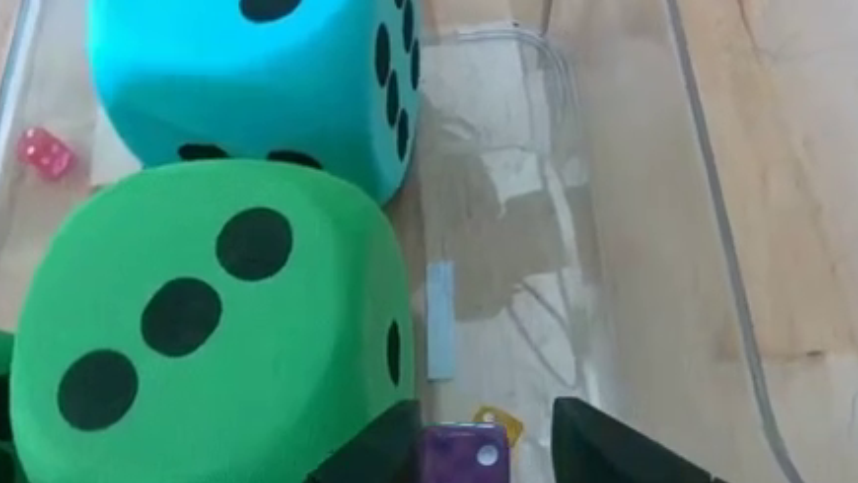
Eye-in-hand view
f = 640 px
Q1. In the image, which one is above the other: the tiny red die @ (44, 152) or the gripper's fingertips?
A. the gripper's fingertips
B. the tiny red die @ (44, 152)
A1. B

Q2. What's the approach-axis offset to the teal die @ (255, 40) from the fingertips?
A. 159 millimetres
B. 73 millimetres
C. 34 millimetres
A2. B

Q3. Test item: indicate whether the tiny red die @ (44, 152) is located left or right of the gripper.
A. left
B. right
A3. A

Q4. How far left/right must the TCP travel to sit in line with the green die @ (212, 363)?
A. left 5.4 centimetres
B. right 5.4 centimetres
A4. A

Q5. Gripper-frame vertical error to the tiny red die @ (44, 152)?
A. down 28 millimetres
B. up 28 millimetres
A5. B

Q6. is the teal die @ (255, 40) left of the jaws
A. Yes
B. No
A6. A

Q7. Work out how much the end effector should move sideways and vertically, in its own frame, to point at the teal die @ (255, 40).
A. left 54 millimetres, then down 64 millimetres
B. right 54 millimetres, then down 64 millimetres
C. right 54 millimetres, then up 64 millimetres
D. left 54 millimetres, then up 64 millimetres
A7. D

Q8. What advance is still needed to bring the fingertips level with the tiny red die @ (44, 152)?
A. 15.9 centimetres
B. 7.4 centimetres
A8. A

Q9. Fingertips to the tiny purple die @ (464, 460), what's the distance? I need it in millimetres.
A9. 15 millimetres.

